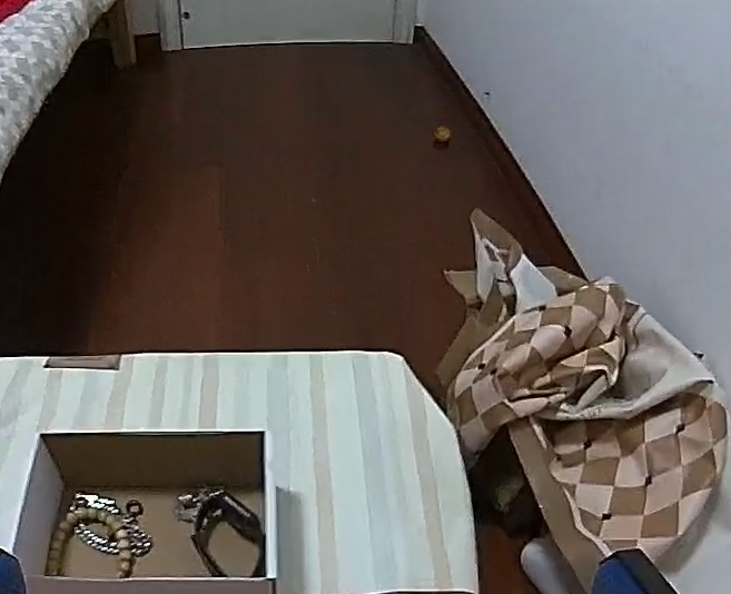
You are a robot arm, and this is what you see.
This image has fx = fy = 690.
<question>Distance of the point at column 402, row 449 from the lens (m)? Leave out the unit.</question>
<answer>0.54</answer>
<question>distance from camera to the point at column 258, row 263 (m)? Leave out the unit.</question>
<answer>1.42</answer>
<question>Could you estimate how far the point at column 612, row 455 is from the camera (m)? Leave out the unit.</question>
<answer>0.85</answer>
